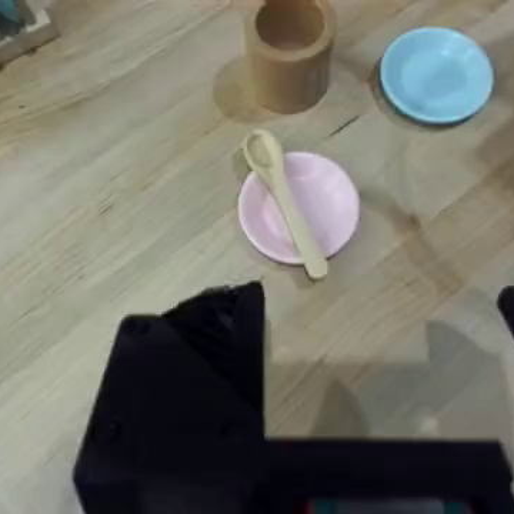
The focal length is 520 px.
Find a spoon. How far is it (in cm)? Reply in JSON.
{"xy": [261, 149], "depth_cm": 34.9}
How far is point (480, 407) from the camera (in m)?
0.31
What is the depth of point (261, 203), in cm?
34.7
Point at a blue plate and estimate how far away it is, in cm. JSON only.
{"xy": [436, 66], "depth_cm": 37.9}
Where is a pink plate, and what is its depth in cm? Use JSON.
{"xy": [321, 184], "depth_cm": 35.0}
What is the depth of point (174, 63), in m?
0.39
